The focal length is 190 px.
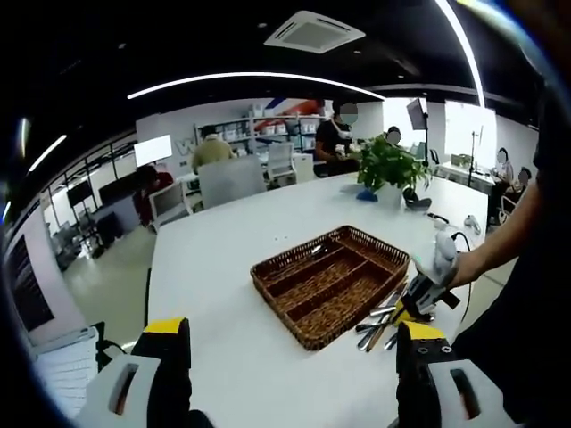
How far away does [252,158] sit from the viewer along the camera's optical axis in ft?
4.100

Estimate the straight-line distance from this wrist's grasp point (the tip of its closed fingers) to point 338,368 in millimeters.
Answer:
253

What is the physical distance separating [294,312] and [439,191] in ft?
4.475

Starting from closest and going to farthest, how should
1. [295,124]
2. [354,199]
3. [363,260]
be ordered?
[363,260] → [354,199] → [295,124]

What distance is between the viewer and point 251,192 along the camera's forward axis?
1.259 meters

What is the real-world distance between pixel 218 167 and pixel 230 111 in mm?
4526

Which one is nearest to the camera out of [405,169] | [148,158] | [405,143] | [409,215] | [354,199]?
[405,169]

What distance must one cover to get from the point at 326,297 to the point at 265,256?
262mm

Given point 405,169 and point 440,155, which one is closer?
point 405,169

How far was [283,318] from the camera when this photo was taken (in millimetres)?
353

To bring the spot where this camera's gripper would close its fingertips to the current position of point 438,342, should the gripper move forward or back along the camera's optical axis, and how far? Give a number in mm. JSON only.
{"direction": "back", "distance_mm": 61}

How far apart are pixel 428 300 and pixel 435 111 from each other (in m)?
5.933

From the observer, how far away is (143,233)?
2.787 m

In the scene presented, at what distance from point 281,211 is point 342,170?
1.081m

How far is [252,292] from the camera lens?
460 millimetres

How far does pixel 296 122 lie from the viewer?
3518 millimetres

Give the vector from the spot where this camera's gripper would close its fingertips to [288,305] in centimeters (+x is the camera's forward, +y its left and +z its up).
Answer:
(28.4, 1.6, -11.6)

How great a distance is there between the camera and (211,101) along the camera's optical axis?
3.866 metres

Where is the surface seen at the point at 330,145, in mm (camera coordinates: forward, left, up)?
(1665, -327, 836)

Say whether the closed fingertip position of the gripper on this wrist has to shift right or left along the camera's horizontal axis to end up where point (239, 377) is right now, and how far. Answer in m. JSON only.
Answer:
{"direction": "left", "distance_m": 0.102}

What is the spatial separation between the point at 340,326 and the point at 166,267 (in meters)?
0.612

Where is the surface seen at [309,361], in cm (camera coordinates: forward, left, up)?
(28.8, -2.3, -23.7)

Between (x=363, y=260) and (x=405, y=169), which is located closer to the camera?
(x=363, y=260)

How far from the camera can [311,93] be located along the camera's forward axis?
15.255ft

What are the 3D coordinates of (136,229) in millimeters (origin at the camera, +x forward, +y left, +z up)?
(3021, 3515, 63)

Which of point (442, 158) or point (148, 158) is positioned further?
point (442, 158)

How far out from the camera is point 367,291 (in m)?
0.421
